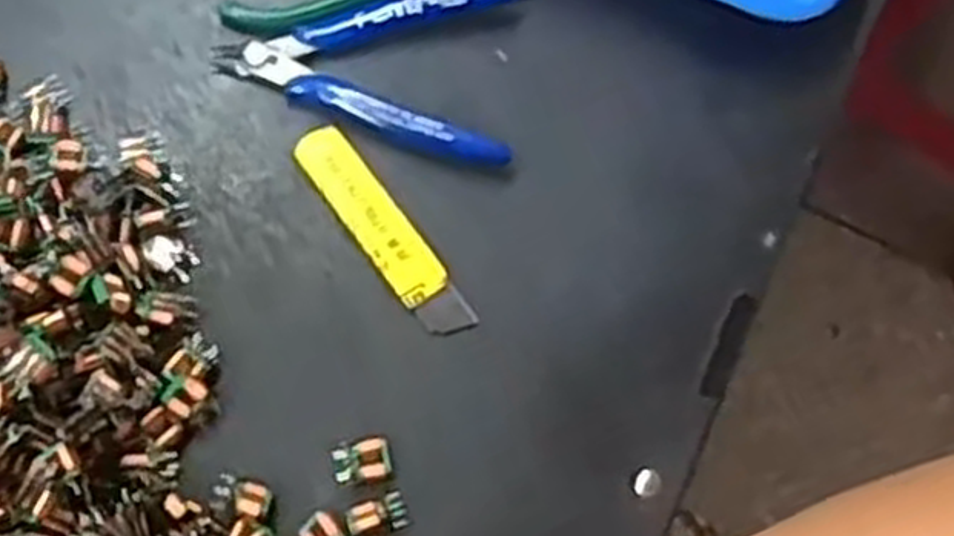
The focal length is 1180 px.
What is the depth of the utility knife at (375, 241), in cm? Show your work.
Edges: (307, 133), (459, 331)
Actual size across the view ≈ 9.7 cm
Size in the image = √((459 − 307)² + (331 − 133)²) = 250 px
Depth = focal length × actual size / size in the image = 1180 × 9.7 / 250 = 45.8 cm
